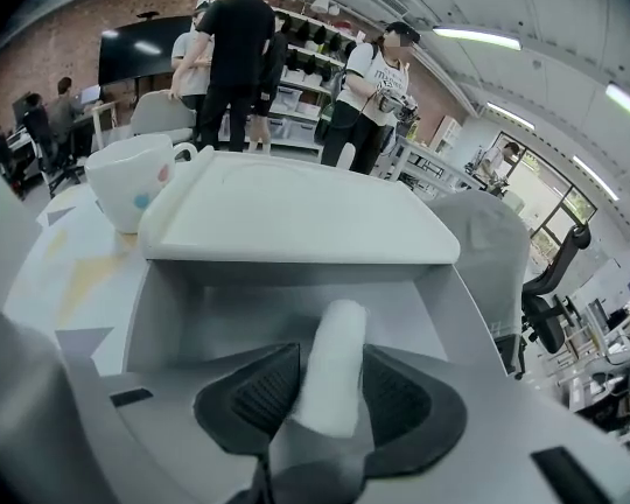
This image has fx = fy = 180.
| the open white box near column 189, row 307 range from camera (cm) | 12.0 |
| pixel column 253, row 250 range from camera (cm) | 9.6 |
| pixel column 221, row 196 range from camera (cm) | 13.2 |
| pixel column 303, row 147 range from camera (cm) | 280.3 |
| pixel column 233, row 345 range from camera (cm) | 12.4 |
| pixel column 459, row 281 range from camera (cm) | 14.1 |
